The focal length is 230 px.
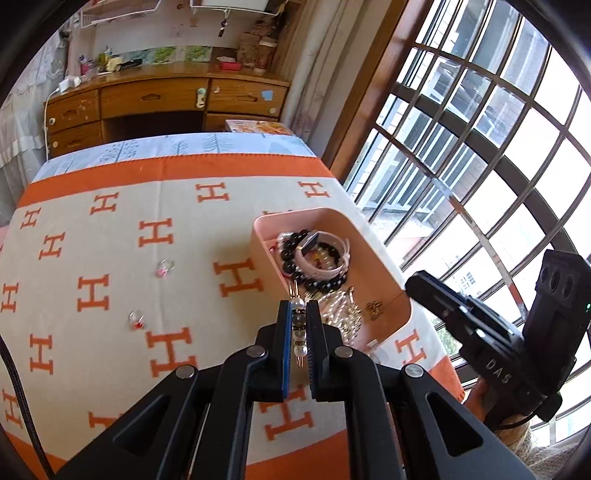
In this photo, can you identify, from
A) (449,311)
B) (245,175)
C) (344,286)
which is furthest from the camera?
(245,175)

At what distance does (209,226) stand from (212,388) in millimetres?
239

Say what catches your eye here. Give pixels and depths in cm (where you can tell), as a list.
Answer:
- barred window (480, 148)
- pink tray (384, 270): 25.2 cm
- red-stone ring (137, 320)
- pink-stone ring (164, 268)
- orange-and-cream H-pattern blanket (111, 236): 21.7 cm

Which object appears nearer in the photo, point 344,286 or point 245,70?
point 344,286

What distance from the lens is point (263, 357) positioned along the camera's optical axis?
74 mm

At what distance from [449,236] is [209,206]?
0.61 m

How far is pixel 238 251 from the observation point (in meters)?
0.26

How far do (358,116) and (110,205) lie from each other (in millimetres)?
820

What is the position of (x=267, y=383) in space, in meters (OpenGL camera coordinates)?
(-0.008, -0.043, -0.064)

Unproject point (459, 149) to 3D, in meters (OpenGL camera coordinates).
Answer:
(0.462, 0.283, -0.462)

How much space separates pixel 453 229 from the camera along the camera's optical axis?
20.70 inches

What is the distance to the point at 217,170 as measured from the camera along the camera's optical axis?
1.151ft

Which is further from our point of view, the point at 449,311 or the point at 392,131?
the point at 392,131

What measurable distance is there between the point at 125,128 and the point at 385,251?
3.742 feet

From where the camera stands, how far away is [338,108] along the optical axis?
77.5cm

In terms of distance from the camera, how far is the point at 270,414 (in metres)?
0.16

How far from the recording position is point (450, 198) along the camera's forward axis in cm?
51.1

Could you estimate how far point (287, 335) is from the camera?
0.299ft
